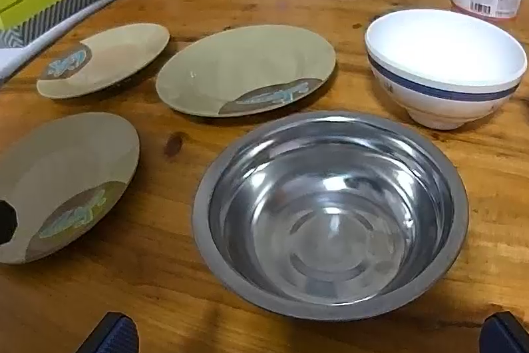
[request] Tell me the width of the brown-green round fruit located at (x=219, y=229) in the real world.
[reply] I can't see the brown-green round fruit here.
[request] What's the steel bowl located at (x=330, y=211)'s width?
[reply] The steel bowl located at (x=330, y=211) measures 5.1 inches across.
